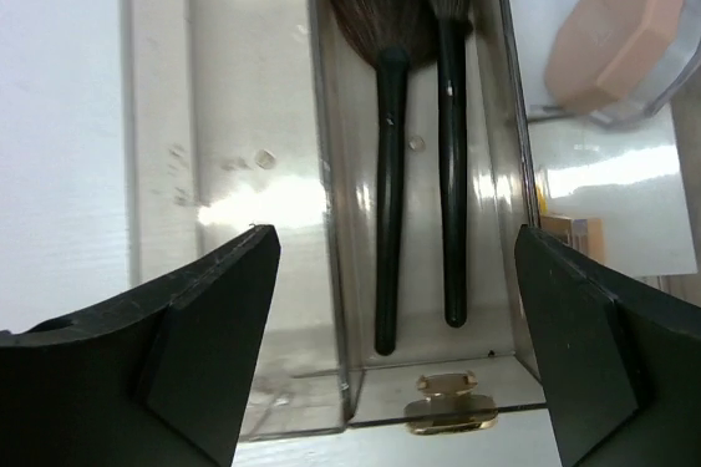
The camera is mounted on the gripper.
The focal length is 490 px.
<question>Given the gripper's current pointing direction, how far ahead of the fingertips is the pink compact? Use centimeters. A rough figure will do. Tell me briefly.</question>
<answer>I'd say 7 centimeters.</answer>
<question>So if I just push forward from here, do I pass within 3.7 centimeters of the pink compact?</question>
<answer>nope</answer>
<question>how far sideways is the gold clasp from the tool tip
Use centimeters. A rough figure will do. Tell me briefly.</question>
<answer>It comes to 2 centimeters right.</answer>
